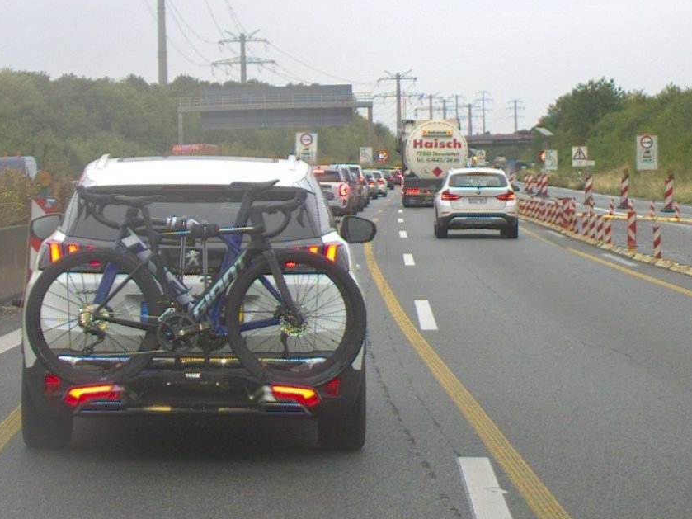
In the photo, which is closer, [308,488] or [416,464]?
[308,488]

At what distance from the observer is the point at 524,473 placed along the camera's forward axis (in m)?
14.2

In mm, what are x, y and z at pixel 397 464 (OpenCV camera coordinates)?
(266, 1054, 14729)

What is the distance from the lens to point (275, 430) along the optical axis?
44.1ft

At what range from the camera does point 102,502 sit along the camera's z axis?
12.8 metres

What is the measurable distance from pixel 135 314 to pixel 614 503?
2.68 m

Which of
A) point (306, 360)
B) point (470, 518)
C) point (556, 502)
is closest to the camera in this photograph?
point (470, 518)

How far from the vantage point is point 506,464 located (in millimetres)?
14568

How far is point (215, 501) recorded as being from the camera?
12921mm

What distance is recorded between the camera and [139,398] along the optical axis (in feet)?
44.0

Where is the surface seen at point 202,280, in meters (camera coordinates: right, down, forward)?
(-0.71, 0.10, 13.88)

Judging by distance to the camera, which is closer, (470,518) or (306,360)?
(470,518)

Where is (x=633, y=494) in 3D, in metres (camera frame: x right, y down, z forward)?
(1.33, 1.08, 13.25)

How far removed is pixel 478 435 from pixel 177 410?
3.06 metres

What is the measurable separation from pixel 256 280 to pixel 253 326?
0.22m

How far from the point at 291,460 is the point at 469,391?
597cm

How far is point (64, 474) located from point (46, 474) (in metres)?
0.20

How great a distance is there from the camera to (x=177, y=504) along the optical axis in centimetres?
1322

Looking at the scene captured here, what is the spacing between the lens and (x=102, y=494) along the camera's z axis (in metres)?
13.4

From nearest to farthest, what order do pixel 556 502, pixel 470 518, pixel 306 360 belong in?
pixel 470 518
pixel 556 502
pixel 306 360

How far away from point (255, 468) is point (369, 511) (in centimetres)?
93

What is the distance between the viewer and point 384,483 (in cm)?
1371

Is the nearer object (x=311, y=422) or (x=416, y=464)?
(x=311, y=422)
